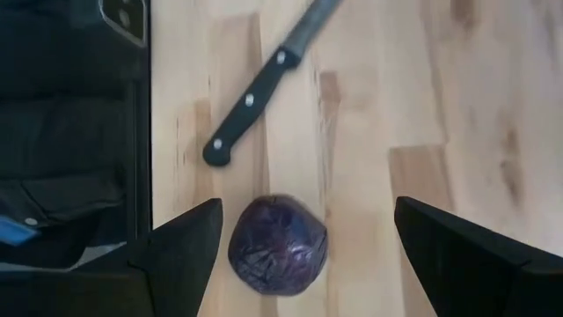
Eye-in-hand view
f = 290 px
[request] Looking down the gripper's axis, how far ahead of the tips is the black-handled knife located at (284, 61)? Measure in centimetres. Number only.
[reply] 13.1
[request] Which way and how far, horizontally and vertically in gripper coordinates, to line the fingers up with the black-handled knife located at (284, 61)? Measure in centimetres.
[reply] left by 1.3; up by 5.0
